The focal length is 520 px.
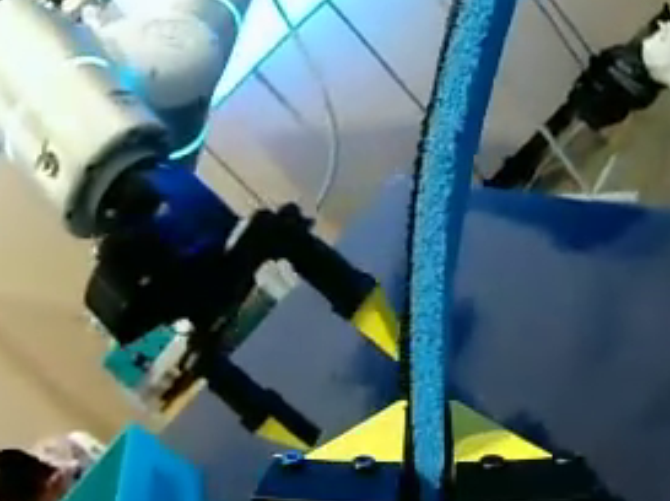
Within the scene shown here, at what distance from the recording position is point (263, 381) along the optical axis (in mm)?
869

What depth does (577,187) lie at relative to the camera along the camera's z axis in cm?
194.3

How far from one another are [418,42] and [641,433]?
2104 millimetres

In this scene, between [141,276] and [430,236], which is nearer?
[430,236]

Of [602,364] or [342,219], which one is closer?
[602,364]

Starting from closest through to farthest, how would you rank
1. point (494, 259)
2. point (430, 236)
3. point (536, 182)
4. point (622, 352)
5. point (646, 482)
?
point (430, 236)
point (646, 482)
point (622, 352)
point (494, 259)
point (536, 182)

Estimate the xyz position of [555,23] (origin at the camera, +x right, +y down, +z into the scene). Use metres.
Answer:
(1.043, -1.101, 2.172)

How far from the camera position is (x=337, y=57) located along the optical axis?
2125mm

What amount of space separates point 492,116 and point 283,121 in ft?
3.183

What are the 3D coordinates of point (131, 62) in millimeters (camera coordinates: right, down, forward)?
(-169, -144, 377)

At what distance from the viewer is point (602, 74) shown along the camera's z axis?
2.042m

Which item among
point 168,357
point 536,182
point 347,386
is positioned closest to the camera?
point 347,386

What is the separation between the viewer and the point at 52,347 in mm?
2492

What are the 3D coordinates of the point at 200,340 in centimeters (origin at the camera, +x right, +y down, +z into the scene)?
(-8.7, 5.8, 32.3)

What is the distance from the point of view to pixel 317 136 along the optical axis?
2.248 metres

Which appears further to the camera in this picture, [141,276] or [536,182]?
[536,182]

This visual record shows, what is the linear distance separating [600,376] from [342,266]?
0.240 metres

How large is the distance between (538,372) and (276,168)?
1970mm

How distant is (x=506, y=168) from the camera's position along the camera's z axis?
7.797 ft

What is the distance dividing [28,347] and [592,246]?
2.863m

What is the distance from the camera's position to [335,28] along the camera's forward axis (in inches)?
81.85

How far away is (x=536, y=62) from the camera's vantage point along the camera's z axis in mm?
2239

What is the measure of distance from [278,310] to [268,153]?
1.324m
